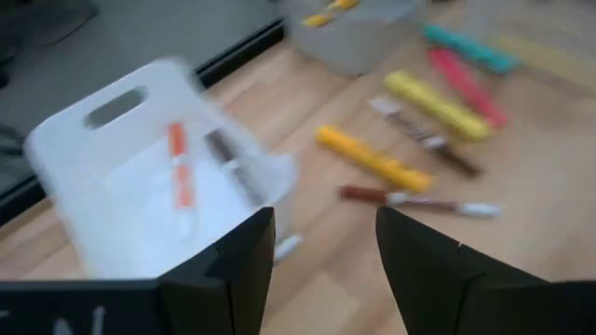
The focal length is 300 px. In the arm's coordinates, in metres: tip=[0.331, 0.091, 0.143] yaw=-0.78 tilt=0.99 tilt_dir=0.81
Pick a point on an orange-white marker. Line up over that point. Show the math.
Orange-white marker: pixel (181, 167)
Spot straight below the gripper: (321, 312)
Offset right in the image ≈ -0.134 m
Offset up in the image ≈ 0.133 m
Image right, in the arm's axes = (cos(yaw), sin(yaw)) = (cos(-0.78), sin(-0.78)) = (0.711, -0.703)
Image up, in the arm's axes = (-sin(yaw), cos(yaw)) = (0.703, 0.711)
Move = offset right * image right + offset up * image up = -0.134 * (0.711, -0.703) + 0.133 * (0.703, 0.711) = (-0.002, 0.189) m
New position = tip + move = (0.331, 0.091) + (-0.002, 0.189) = (0.329, 0.280) m
Distance to move = sqrt((-0.002)^2 + 0.189^2) = 0.189 m
Lined up to begin with (within 0.02 m)? 0.189 >= 0.02, so no
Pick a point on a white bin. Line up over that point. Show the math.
White bin: pixel (121, 178)
Spot straight below the gripper: (321, 312)
Offset right in the image ≈ -0.197 m
Offset up in the image ≈ 0.127 m
Image right, in the arm's axes = (cos(yaw), sin(yaw)) = (cos(-0.78), sin(-0.78)) = (0.711, -0.703)
Image up, in the arm's axes = (-sin(yaw), cos(yaw)) = (0.703, 0.711)
Move = offset right * image right + offset up * image up = -0.197 * (0.711, -0.703) + 0.127 * (0.703, 0.711) = (-0.051, 0.229) m
New position = tip + move = (0.331, 0.091) + (-0.051, 0.229) = (0.280, 0.320) m
Distance to move = sqrt((-0.051)^2 + 0.229^2) = 0.235 m
Lined up to begin with (within 0.02 m)? 0.235 >= 0.02, so no
